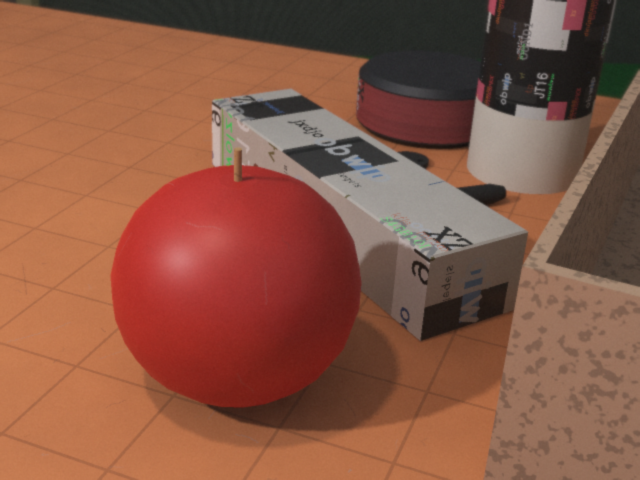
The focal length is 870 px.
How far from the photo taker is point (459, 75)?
50.1cm

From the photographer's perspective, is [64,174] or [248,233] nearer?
[248,233]

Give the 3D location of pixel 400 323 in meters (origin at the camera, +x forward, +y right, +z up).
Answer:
(0.331, 0.031, -0.032)

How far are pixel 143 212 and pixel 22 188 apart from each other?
18.3cm

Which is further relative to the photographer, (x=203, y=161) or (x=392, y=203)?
(x=203, y=161)

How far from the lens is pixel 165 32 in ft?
2.239

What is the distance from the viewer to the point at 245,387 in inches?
10.02

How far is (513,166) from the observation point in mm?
440

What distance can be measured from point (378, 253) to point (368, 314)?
0.080ft

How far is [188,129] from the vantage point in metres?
0.501

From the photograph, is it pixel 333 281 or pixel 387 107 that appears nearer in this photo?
pixel 333 281

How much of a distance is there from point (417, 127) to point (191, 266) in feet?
0.871

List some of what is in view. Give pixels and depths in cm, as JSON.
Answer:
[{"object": "can", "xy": [418, 98], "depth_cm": 47.5}]

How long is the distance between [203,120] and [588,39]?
22.4 cm

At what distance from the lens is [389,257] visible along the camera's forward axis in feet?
1.075

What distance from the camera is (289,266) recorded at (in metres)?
0.247

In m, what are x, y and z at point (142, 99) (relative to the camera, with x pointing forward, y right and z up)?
(0.543, -0.111, 0.088)

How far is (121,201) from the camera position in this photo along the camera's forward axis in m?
0.414
